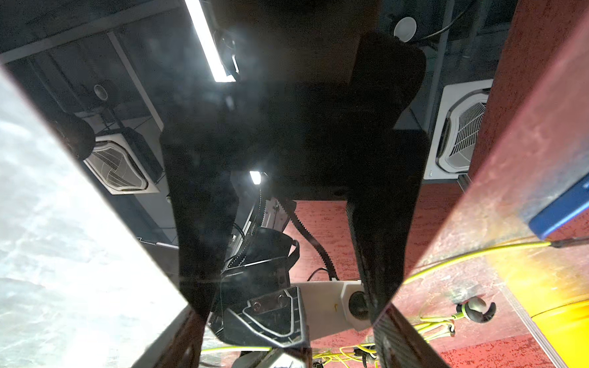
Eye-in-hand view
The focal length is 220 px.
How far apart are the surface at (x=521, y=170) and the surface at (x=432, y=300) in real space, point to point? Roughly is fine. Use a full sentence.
Measured point to point, the surface at (x=521, y=170) and the surface at (x=432, y=300) are 15 cm apart.

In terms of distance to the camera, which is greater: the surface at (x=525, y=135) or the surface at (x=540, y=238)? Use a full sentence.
In terms of distance to the camera, between the surface at (x=525, y=135) and the surface at (x=540, y=238) the larger belongs to the surface at (x=540, y=238).

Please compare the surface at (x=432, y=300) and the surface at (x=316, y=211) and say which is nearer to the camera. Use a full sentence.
Between the surface at (x=432, y=300) and the surface at (x=316, y=211), the one closer to the camera is the surface at (x=316, y=211).

